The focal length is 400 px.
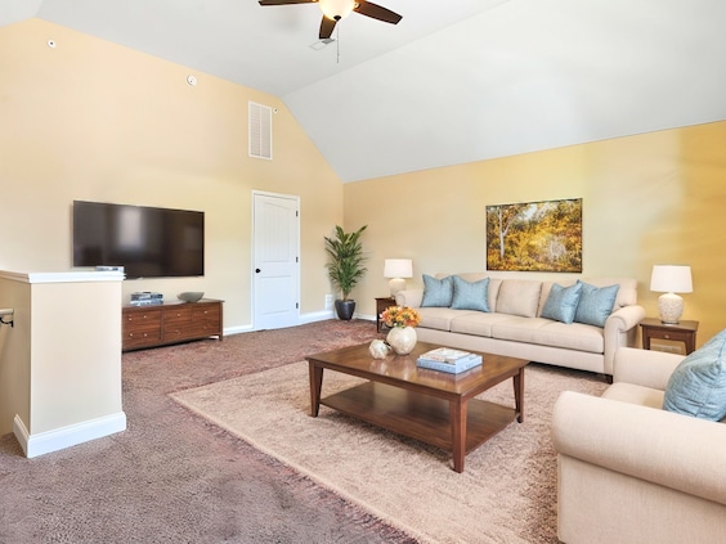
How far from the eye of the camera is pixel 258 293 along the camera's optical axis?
20.5 ft

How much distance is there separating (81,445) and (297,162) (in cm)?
533

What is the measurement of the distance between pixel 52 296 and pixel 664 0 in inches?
199

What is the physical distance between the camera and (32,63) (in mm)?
4188

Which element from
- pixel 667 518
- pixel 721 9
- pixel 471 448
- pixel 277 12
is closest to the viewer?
pixel 667 518

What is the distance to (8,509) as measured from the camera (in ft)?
5.86

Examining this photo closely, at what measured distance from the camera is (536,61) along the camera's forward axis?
4241 mm

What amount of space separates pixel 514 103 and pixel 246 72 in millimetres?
3557

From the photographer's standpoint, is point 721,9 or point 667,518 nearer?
point 667,518

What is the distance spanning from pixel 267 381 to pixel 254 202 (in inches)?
132

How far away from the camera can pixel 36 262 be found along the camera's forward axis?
4.22 meters

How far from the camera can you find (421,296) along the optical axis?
18.1 ft

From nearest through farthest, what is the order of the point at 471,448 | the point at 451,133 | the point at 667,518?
the point at 667,518 → the point at 471,448 → the point at 451,133

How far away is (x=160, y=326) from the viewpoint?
15.8 feet

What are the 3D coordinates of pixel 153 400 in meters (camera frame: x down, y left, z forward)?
(1.02, 1.67, 3.16)

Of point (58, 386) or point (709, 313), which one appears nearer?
point (58, 386)

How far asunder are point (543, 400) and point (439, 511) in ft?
5.85

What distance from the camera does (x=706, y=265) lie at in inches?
163

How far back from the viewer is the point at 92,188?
4.63 metres

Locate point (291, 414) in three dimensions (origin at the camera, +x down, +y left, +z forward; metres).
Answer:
(1.04, 0.52, 2.91)

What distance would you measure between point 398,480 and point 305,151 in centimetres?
593

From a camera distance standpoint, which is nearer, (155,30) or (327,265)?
(155,30)

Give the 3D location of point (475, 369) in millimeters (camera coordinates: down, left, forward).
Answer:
(624, -715, 2585)
